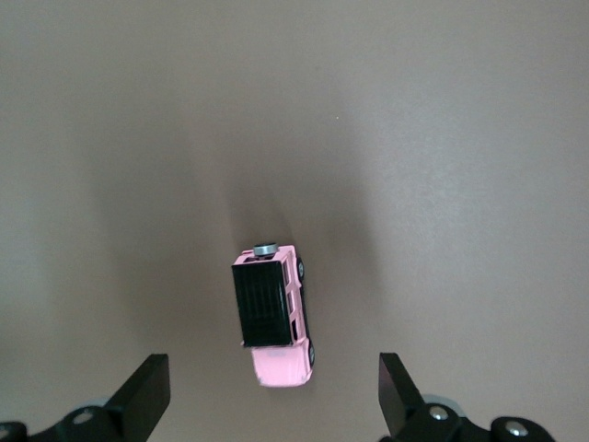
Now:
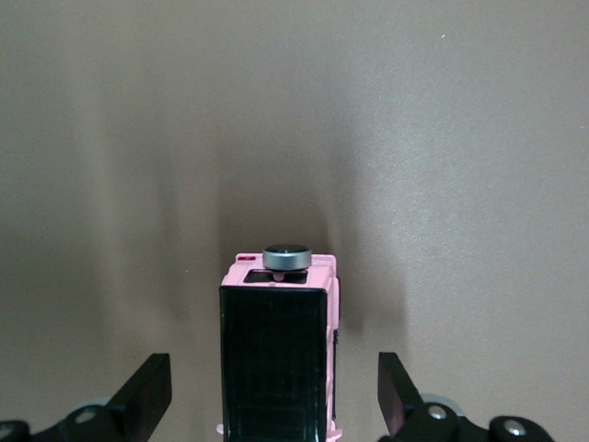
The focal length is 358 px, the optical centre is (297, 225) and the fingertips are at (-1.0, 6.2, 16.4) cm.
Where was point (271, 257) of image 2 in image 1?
[256, 249]
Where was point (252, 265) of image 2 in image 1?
[249, 255]
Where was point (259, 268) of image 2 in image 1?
[252, 256]
